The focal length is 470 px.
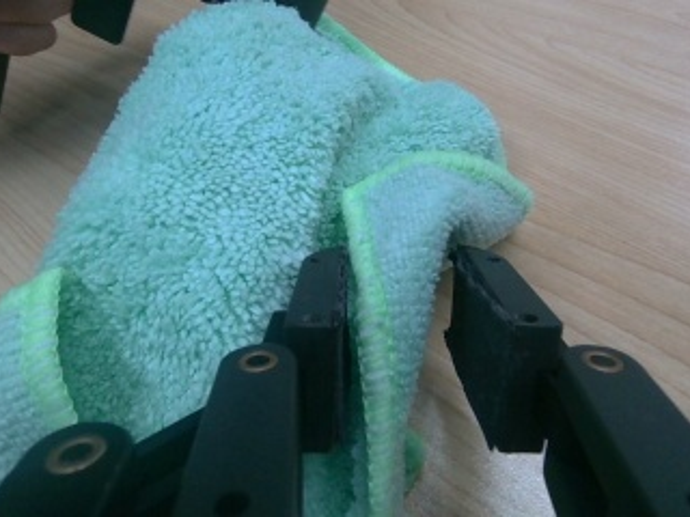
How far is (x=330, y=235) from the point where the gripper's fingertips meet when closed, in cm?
2.5

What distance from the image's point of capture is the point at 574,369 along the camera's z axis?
66mm

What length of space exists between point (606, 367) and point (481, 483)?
5.6 cm

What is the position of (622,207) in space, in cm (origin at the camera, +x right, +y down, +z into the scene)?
(9.1, -1.7, 15.0)

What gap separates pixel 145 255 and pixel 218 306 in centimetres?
2.6

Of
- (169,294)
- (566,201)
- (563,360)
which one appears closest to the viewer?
(563,360)

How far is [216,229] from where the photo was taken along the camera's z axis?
117 millimetres

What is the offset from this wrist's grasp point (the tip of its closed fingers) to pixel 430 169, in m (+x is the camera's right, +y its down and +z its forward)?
(0.011, -0.031, 0.016)

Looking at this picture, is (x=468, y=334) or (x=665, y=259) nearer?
(x=468, y=334)

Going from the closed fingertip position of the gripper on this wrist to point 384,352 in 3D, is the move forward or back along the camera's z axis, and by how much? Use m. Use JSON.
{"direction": "back", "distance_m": 0.023}

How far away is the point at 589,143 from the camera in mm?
169

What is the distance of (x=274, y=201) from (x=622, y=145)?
130 millimetres

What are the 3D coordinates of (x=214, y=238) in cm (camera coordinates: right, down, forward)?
(-3.2, -0.5, 11.5)

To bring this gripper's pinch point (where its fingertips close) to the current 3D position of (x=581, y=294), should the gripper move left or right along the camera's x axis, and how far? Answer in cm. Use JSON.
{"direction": "right", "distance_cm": 5.6}

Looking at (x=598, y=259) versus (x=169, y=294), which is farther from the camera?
(x=598, y=259)

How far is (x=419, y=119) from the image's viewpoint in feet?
0.48

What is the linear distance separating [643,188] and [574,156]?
0.03m

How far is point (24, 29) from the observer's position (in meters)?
0.19

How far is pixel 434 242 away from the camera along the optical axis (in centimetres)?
10.9

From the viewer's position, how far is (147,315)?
0.341 feet

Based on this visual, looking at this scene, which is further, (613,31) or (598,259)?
(613,31)

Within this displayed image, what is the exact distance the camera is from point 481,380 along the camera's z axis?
0.08 m

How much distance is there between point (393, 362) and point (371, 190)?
5.2cm

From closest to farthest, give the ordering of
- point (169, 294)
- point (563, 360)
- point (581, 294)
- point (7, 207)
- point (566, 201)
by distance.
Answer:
point (563, 360)
point (169, 294)
point (581, 294)
point (566, 201)
point (7, 207)

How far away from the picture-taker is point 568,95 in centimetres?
18.6

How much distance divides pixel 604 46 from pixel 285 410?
0.22m

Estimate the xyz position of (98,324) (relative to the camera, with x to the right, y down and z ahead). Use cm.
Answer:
(-5.3, 1.4, 10.1)
